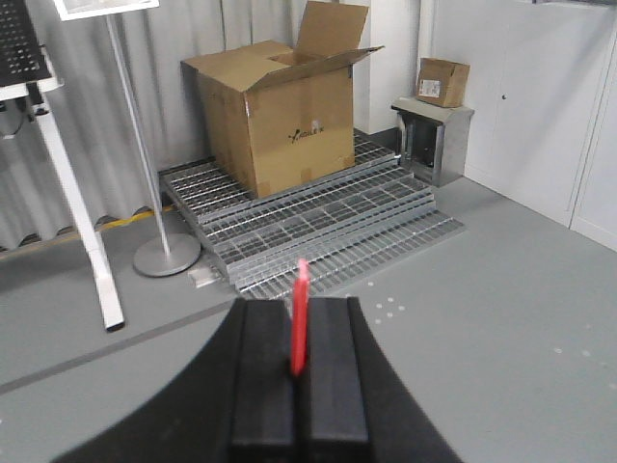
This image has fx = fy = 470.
Check whether the distance from the camera to the spot at pixel (x=458, y=177) is below 4.7 m. Write 1 for yes and 0 for no.
1
depth from camera for the spot at pixel (x=598, y=200)
Give it in m. Number only.
1.81
Is the spot at pixel (x=572, y=132) nearer than 3 m to the camera or not? Write 1 for yes and 0 for no.
1
Depth of the spot at pixel (x=466, y=38) from the viewer, in m? Number only.
2.13
Tell me the distance from the camera to the spot at pixel (x=452, y=220). Give it in m. Number only.
2.02
